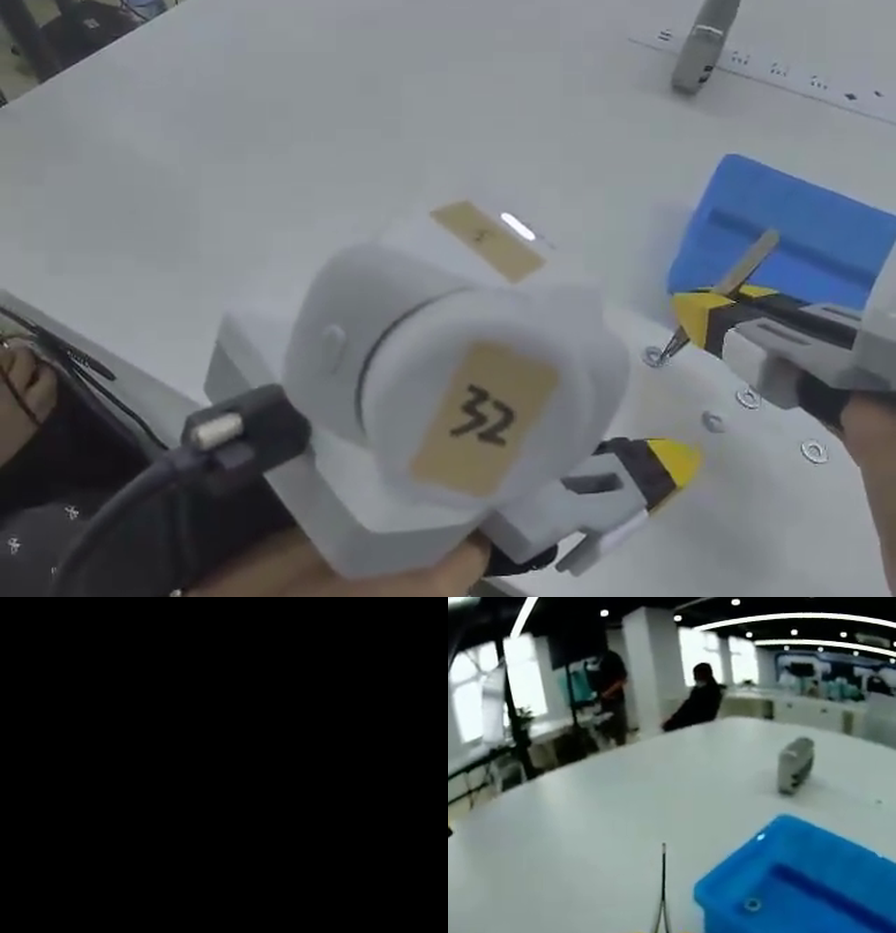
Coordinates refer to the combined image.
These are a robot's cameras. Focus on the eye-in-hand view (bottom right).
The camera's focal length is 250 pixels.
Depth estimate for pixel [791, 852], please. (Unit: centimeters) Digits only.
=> 19.4
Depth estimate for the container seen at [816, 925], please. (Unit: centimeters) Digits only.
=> 13.7
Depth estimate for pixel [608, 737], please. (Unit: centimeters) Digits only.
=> 228.6
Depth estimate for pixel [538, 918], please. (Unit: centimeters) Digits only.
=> 16.8
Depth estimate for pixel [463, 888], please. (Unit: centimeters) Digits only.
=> 19.9
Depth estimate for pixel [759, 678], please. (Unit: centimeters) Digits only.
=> 556.9
